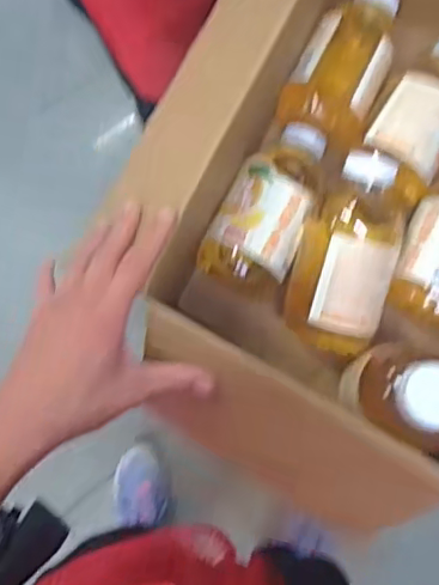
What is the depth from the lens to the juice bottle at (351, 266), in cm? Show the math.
Opposite edges: (383, 153), (317, 351)
Real size across the line of sight ≈ 16.9 cm
Apparent size = √((383 - 317)² + (351 - 153)²) = 209 px
Focal length ≈ 660 px
Depth = focal length × real size / apparent size = 660 × 16.9 / 209 = 53.4 cm
